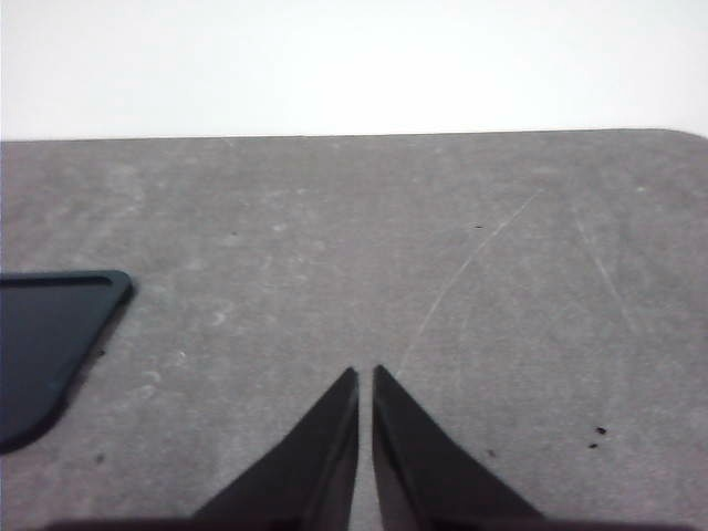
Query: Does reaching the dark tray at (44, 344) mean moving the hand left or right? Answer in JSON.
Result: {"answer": "left"}
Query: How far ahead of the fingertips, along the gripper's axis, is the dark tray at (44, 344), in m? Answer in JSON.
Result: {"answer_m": 0.174}
